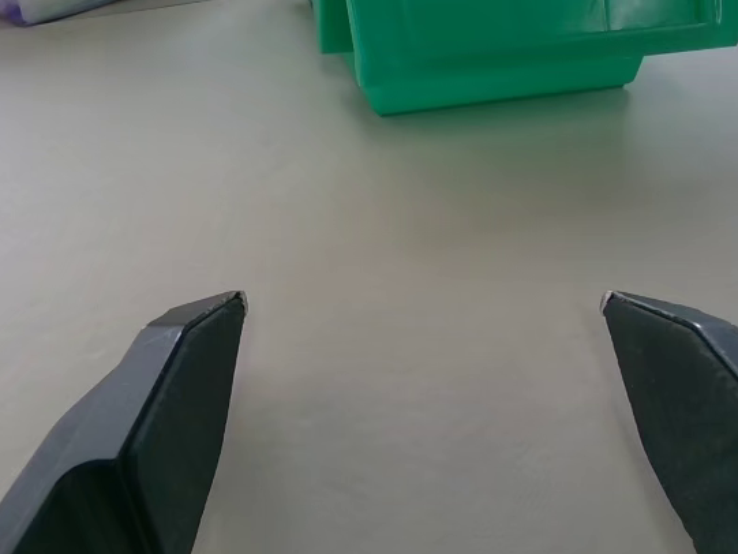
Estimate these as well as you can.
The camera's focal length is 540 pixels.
the surface at column 671, row 332 depth estimate (cm) = 8.0
range to the surface at column 497, row 27 (cm) = 15.1
the surface at column 370, row 369 depth estimate (cm) = 11.1
the surface at column 205, row 249 depth value (cm) = 13.7
the surface at column 221, row 220 depth (from camera) (cm) = 14.5
